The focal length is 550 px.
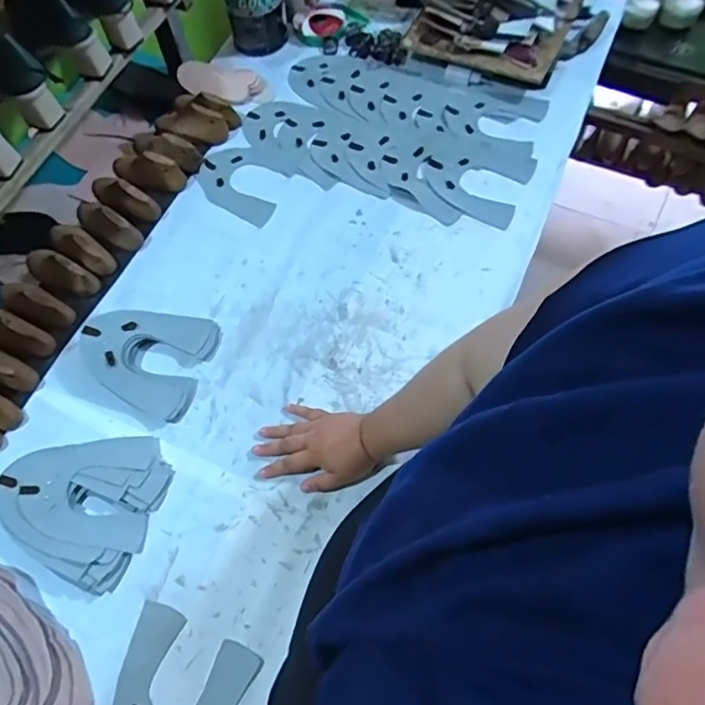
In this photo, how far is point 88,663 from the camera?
0.62 meters

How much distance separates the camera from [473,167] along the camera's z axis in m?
0.94

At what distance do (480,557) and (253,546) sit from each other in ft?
1.63

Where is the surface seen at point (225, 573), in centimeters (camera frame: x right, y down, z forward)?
(-16.0, 27.9, 67.2)

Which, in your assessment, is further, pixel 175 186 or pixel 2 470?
pixel 175 186

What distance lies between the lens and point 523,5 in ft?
3.33

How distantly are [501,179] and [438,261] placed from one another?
0.19m

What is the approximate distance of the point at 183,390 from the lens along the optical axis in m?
0.79

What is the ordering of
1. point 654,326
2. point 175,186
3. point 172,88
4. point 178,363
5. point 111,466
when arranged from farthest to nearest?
point 172,88
point 175,186
point 178,363
point 111,466
point 654,326

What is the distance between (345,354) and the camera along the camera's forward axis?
806 millimetres

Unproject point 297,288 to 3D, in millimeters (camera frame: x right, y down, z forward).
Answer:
(-86, -96, 849)

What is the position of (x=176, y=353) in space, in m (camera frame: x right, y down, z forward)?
(-0.261, 0.002, 0.806)

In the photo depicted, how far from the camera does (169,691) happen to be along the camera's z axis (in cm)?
61.2

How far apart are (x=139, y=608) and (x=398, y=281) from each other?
0.58m

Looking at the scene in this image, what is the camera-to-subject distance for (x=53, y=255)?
835 mm

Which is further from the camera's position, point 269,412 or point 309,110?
point 309,110

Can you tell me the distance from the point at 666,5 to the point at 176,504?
4.509ft

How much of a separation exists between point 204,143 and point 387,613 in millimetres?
915

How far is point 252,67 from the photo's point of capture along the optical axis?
3.477ft

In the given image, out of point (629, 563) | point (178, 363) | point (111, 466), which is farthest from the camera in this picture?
point (178, 363)

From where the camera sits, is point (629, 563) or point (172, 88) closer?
point (629, 563)

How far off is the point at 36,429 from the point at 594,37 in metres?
1.13

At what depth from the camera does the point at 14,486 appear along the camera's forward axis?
2.282 ft
